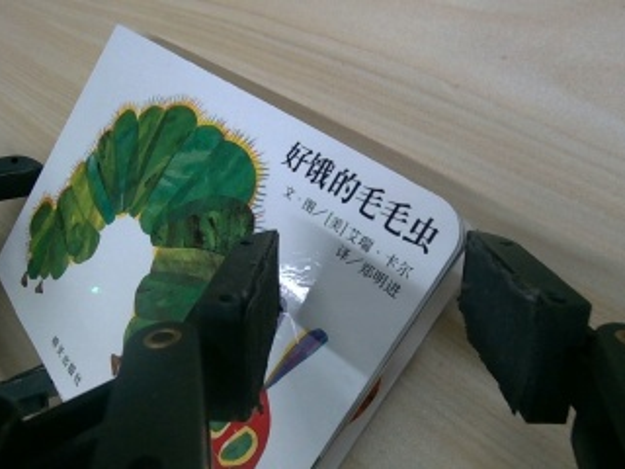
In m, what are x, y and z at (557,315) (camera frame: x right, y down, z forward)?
(0.039, 0.013, 0.066)

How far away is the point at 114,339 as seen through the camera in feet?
0.567

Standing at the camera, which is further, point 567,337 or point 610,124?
point 610,124

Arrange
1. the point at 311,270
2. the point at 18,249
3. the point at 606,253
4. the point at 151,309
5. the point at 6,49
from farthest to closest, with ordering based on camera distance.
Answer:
the point at 6,49 > the point at 18,249 > the point at 151,309 > the point at 311,270 > the point at 606,253

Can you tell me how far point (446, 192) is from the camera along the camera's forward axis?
13.2 centimetres

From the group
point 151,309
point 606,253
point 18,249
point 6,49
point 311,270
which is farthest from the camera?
point 6,49

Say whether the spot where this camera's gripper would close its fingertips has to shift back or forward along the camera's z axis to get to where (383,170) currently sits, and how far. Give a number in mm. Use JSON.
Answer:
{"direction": "forward", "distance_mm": 18}

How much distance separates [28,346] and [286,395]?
0.500 feet

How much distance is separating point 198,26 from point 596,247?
178 mm

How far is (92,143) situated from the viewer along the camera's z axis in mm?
196

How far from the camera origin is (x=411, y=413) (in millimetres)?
129

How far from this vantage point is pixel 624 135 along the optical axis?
0.112 metres

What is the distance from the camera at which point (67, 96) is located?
0.226 m

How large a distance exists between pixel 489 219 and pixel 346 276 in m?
0.046

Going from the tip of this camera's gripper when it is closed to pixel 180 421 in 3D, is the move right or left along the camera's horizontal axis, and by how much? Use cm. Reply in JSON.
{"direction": "left", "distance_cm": 3.0}

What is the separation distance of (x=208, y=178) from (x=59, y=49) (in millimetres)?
143

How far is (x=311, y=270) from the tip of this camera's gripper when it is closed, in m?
0.030

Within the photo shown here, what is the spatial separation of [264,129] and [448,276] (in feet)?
0.268

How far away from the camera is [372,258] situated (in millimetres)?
129

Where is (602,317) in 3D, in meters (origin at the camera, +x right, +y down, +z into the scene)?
(0.078, 0.022, 0.109)

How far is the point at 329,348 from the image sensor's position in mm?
132

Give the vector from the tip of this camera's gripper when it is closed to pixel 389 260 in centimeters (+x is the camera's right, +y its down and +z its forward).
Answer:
(0.9, 0.1, 1.4)

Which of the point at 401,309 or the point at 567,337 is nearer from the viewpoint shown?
the point at 567,337

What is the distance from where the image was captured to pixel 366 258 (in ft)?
0.425

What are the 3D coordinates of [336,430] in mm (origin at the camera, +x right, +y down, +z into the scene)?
(8, 59, 128)

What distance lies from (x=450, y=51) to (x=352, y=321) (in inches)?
3.67

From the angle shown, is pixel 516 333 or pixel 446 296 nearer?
pixel 516 333
